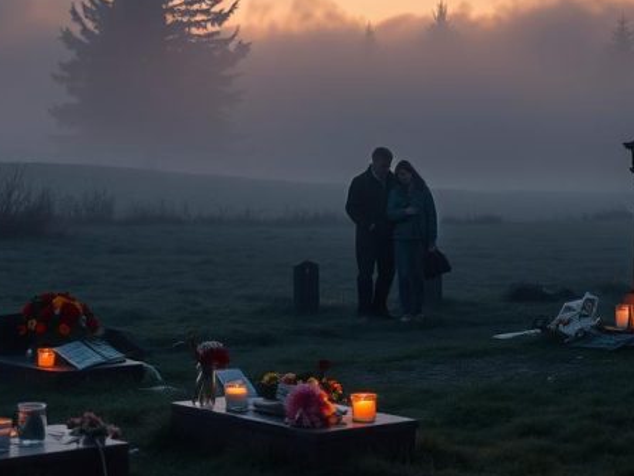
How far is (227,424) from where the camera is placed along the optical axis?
33.8ft

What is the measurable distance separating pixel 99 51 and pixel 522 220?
34048 mm

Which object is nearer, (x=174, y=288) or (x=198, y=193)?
(x=174, y=288)

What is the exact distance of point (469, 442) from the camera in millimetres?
10779

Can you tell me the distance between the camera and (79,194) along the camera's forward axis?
56639 millimetres

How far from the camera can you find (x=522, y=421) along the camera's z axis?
11.5 m

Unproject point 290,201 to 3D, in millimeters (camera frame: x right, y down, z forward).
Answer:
(-1339, -1839, 63606)

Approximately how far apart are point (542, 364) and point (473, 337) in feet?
9.12

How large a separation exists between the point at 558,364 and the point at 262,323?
5336mm

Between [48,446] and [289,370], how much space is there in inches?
257

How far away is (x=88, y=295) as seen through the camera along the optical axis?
22534 millimetres

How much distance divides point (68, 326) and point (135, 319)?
5.33 meters

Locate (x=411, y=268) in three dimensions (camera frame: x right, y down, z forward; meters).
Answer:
(1.53, 0.49, 20.46)

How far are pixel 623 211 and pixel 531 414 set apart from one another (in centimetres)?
4922

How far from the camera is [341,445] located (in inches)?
380

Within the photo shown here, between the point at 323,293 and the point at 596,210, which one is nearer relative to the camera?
the point at 323,293

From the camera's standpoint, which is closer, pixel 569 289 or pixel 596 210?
pixel 569 289

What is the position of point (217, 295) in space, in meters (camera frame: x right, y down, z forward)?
(-1.83, 1.05, 22.89)

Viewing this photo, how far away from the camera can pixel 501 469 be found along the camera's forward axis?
31.7 ft

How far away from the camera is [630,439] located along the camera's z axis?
10.6 metres

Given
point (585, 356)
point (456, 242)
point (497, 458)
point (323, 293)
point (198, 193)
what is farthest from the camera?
point (198, 193)

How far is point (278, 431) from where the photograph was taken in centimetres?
981

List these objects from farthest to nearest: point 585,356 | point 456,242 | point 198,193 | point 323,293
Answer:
point 198,193
point 456,242
point 323,293
point 585,356
